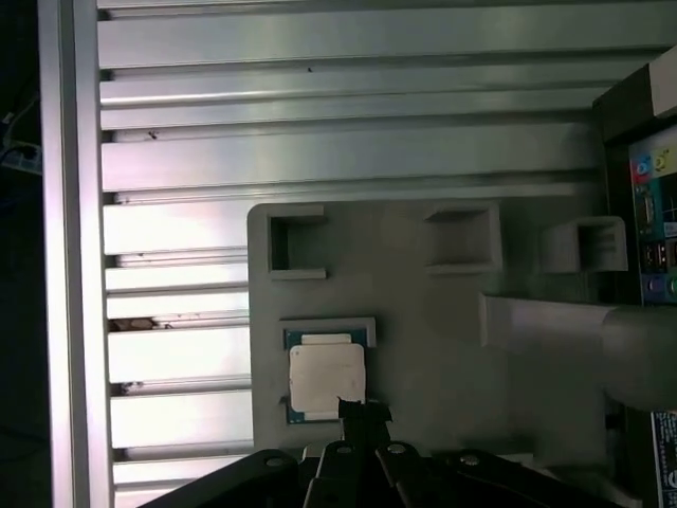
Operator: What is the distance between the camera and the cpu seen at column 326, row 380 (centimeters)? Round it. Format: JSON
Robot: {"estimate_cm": 24}
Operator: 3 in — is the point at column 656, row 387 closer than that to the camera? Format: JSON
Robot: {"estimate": false}
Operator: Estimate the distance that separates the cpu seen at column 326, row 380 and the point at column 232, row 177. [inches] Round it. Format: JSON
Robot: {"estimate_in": 5}
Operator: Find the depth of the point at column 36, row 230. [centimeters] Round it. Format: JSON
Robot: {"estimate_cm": 104}
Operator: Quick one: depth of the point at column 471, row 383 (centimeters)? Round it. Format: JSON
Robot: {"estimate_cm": 26}
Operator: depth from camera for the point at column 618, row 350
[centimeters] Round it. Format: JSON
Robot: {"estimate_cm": 13}
